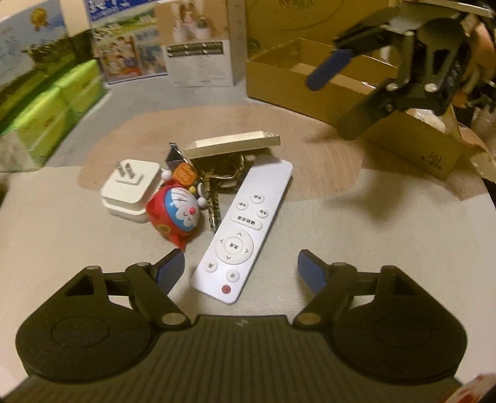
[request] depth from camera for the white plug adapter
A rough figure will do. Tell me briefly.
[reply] About 0.21 m.
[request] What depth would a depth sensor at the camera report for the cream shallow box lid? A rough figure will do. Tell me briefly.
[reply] Maybe 0.20 m.
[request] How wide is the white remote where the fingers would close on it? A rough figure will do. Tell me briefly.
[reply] About 0.04 m, judging by the image.
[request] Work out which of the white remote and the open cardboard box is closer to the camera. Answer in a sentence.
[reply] The white remote sits closer.
